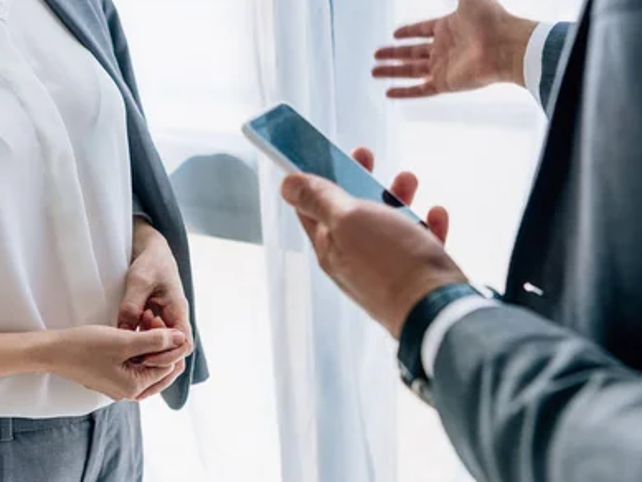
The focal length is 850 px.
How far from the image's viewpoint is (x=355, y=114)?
3.92ft

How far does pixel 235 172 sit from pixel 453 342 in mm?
908

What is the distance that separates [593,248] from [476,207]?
1.99 ft

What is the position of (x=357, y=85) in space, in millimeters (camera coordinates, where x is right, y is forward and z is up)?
(51, 1191, 218)

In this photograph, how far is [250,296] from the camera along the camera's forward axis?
4.60ft

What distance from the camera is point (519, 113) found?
1076 mm

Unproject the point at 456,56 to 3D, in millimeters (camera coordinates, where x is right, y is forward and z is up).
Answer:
(160, 1008, 217)

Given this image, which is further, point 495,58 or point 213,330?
point 213,330

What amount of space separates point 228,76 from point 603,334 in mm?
907

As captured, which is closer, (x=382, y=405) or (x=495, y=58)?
(x=495, y=58)

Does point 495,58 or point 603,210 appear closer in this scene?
point 603,210

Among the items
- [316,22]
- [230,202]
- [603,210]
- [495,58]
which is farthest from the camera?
[230,202]

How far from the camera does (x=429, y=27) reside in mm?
1050

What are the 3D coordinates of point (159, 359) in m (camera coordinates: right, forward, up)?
(-0.19, 1.00, -0.14)

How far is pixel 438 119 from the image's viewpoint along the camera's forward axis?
1.14 m

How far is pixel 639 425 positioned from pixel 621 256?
0.42ft

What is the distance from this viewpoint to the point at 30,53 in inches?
41.1

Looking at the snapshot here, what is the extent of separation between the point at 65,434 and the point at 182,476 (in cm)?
57

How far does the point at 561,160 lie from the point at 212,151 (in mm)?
879

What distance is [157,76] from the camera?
139 cm

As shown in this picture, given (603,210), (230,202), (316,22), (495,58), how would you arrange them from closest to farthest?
(603,210), (495,58), (316,22), (230,202)

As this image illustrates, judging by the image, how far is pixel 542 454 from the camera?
443 millimetres

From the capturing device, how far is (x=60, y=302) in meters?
1.04
